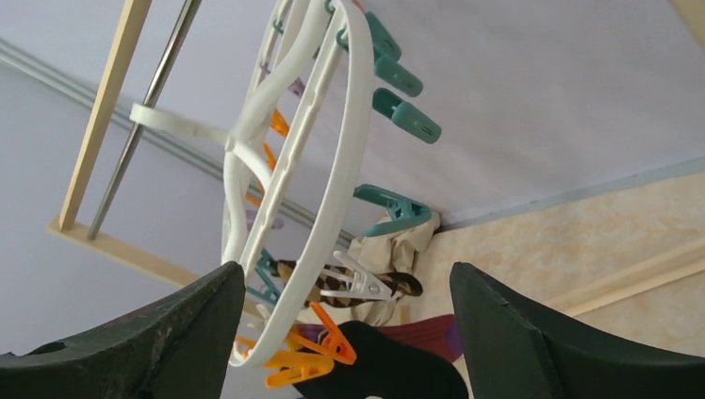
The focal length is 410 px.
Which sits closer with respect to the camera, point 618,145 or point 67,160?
point 618,145

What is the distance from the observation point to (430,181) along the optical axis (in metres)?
0.783

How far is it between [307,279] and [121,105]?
0.826 metres

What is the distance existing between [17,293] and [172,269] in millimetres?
412

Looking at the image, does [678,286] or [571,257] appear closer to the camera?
[678,286]

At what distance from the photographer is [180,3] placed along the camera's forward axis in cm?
59.3

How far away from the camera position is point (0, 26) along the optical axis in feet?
2.537

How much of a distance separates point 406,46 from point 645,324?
1.453ft

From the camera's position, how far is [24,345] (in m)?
0.735

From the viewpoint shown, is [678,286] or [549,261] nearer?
[678,286]

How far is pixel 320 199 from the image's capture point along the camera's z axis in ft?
3.289

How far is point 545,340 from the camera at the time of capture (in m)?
0.077

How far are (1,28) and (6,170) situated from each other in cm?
26.3

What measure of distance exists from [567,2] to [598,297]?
0.347 metres

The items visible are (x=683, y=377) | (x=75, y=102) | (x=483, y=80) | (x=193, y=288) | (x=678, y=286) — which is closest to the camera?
(x=683, y=377)

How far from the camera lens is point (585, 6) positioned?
0.414 meters

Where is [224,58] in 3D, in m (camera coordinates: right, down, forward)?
(-0.205, -0.225, 0.663)

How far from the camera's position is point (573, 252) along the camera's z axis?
580 millimetres

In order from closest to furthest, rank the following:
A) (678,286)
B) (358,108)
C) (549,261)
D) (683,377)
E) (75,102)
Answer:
1. (683,377)
2. (358,108)
3. (678,286)
4. (549,261)
5. (75,102)

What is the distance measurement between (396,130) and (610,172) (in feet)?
1.087

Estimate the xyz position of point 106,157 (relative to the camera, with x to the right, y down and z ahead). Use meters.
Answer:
(-0.525, -0.088, 0.875)

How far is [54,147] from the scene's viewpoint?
0.833 metres

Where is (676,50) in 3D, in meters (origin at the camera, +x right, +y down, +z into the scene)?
(0.335, -0.154, 0.415)
